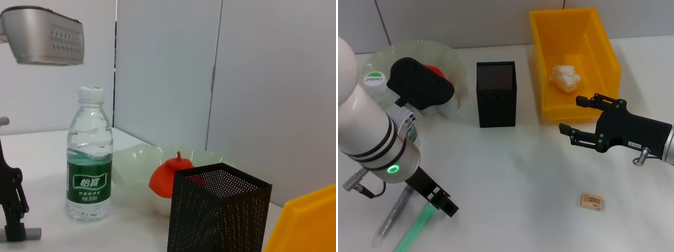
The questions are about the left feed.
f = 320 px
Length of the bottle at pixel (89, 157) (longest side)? 17.8 cm
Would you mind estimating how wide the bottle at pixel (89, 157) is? 5.8 cm
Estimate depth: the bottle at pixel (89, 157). 40.6 cm
